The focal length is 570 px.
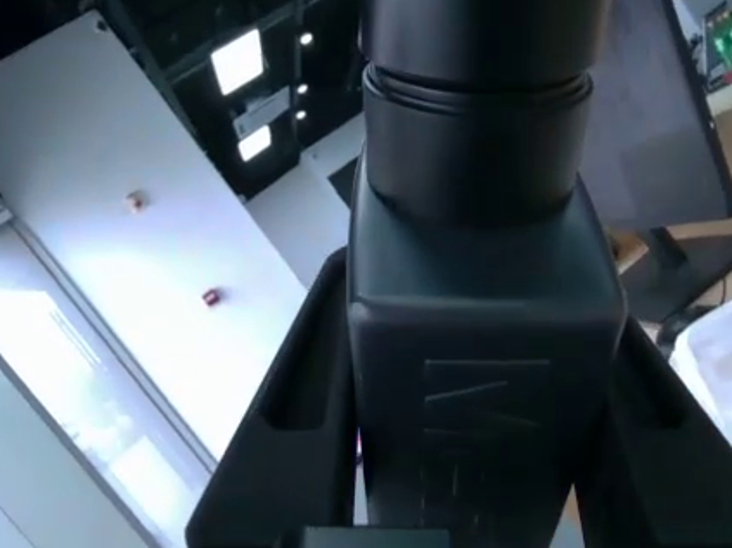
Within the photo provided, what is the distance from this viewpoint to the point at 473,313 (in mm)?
71

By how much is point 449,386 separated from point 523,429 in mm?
15

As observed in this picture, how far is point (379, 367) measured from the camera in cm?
7.7

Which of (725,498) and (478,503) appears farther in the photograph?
(478,503)

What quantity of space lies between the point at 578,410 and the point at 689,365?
42.0cm

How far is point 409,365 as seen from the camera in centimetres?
7.6

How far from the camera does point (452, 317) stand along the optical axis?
2.82 inches

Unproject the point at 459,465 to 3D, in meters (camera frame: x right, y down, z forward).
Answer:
(0.015, 0.031, 0.089)

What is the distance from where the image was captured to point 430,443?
0.086 m

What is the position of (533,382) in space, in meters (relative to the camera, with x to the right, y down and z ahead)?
(0.023, 0.015, 0.077)

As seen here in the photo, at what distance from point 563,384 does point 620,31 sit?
759 mm

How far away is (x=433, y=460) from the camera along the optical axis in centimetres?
8.8

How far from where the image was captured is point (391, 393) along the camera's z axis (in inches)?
3.14

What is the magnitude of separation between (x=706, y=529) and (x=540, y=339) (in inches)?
1.17

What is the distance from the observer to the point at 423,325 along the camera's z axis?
7.2 centimetres

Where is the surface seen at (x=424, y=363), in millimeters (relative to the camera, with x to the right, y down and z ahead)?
(8, 12, 76)

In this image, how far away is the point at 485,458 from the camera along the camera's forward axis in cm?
8.7
